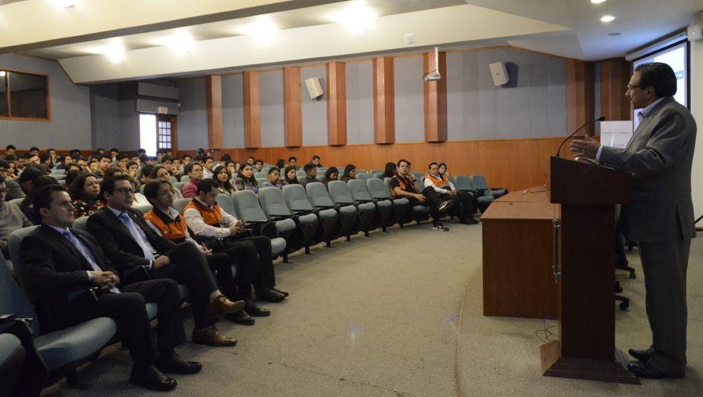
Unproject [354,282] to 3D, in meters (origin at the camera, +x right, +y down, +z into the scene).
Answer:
(0.03, 0.71, 3.97)

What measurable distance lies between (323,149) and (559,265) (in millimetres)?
10523

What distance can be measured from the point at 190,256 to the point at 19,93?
453 inches

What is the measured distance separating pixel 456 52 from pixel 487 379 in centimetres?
1000

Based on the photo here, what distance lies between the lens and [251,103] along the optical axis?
13008 mm

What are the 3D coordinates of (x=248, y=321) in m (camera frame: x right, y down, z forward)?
(-0.66, 0.78, 3.00)

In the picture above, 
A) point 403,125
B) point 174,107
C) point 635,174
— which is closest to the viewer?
point 635,174

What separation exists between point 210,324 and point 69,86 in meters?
12.3

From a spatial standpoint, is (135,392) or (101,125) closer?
(135,392)

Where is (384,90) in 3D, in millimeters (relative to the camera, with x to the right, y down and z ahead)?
(814, -2649, 11484)

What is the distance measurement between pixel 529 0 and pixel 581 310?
550cm

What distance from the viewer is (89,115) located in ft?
42.5

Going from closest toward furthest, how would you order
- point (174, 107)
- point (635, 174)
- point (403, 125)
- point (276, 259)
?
1. point (635, 174)
2. point (276, 259)
3. point (403, 125)
4. point (174, 107)

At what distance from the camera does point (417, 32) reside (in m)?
8.55

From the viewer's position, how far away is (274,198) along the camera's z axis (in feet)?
15.9

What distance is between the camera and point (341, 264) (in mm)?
4652

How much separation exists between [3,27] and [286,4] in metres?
6.00

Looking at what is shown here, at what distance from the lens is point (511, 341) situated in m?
2.44

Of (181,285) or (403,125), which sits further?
(403,125)

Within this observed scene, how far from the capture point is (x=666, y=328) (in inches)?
74.3

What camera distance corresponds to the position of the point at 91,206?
3.76 metres

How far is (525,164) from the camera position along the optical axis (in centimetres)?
1034

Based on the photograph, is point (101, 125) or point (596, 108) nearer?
point (596, 108)
